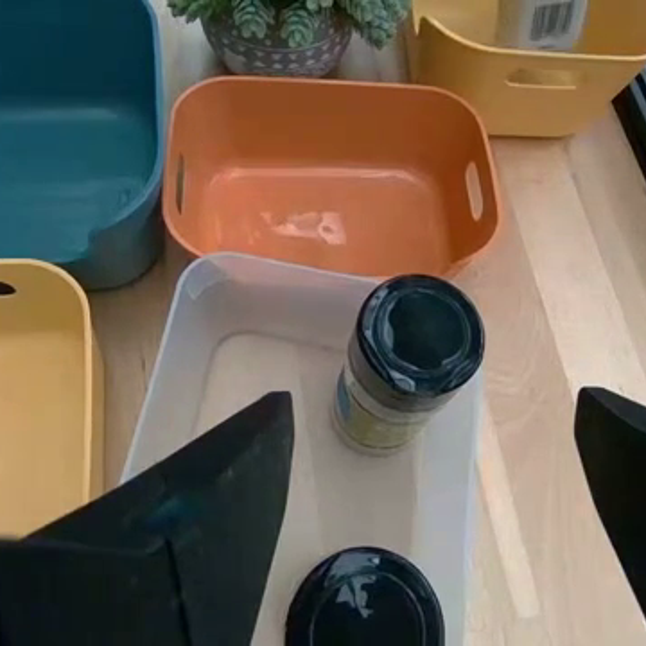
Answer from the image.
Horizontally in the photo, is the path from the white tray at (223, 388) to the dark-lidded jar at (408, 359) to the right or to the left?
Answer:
Right
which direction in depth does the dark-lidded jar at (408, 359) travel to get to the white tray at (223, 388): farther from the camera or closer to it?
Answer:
Farther
